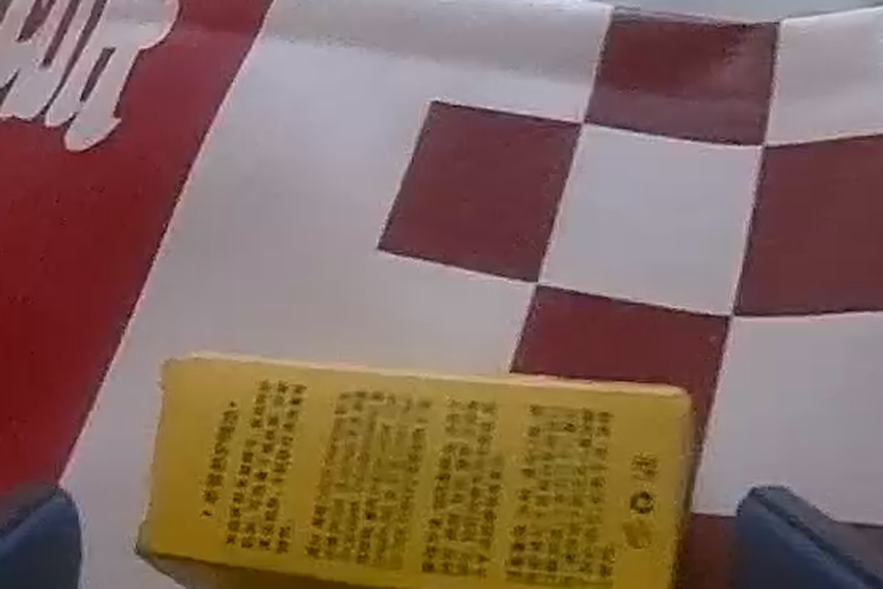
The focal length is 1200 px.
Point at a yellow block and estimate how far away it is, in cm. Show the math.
Location: (484, 506)
Endpoints: (152, 480), (682, 521)
Span in pixels = √((682 − 152)² + (521 − 480)²) = 532 px
Actual span ≈ 6.9 cm
Distance = focal length × actual span / span in pixels = 1200 × 6.9 / 532 = 15.6 cm
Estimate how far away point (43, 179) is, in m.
0.22
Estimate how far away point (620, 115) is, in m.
0.21
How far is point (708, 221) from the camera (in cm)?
19.3
